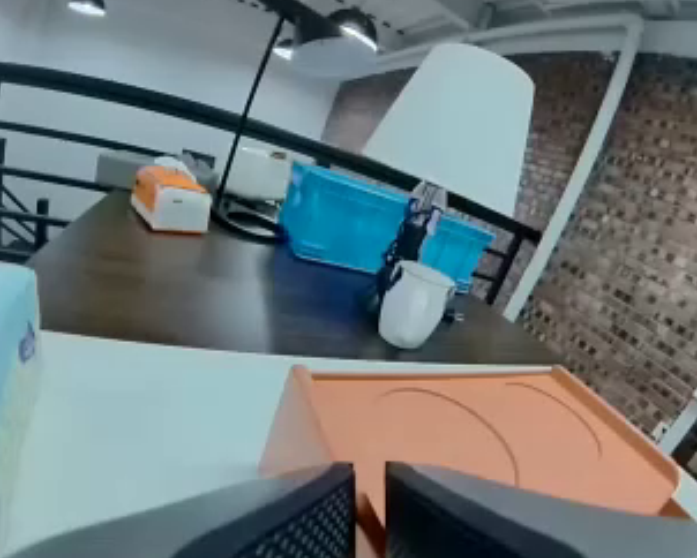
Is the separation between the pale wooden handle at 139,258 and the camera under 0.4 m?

not in frame

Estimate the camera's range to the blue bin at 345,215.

0.61 m

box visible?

yep

